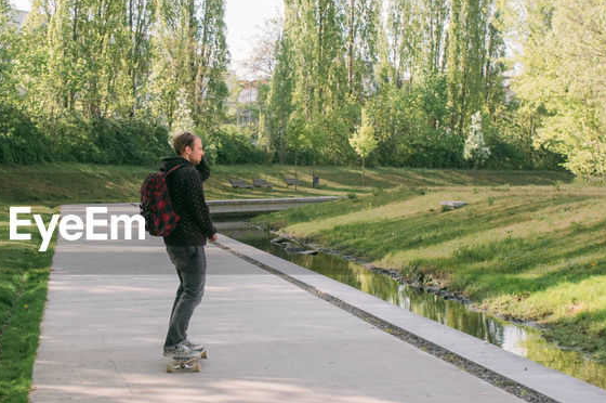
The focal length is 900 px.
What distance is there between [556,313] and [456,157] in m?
50.9

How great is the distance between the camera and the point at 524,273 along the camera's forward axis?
48.6ft

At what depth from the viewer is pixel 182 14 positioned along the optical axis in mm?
49995

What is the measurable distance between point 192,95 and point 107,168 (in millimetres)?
8043

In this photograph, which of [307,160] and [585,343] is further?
[307,160]

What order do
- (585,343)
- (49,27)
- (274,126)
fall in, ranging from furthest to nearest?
1. (274,126)
2. (49,27)
3. (585,343)

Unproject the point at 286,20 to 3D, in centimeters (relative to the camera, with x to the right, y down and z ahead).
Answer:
(-113, -1118, 5601)

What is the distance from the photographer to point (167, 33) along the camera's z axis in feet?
163

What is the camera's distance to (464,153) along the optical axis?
61641 mm

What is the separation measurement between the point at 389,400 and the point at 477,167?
5721 centimetres

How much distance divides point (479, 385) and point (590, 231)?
30.2 feet

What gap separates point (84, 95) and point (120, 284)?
35.9 meters

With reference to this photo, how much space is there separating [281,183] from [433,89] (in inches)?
696

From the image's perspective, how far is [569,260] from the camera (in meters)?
14.8

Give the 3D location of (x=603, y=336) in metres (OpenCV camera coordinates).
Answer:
(3.54, 1.61, 11.24)

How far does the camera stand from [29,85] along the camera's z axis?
1660 inches

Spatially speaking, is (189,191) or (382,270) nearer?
(189,191)

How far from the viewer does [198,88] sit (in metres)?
50.8

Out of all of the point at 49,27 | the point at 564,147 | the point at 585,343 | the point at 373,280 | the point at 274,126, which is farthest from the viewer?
the point at 274,126

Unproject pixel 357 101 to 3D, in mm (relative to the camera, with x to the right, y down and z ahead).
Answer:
(3367, -6385, 58482)

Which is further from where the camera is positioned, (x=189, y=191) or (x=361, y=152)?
(x=361, y=152)

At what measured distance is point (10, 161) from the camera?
4063 centimetres

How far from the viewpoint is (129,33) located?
155 feet
